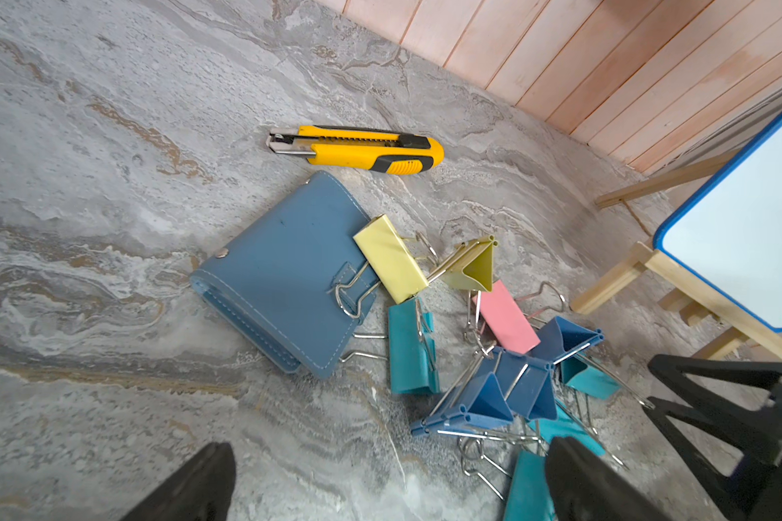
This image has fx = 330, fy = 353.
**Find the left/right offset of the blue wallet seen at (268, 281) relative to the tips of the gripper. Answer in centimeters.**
Looks like 6.1 cm to the left.

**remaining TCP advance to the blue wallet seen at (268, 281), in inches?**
3.2 in more.

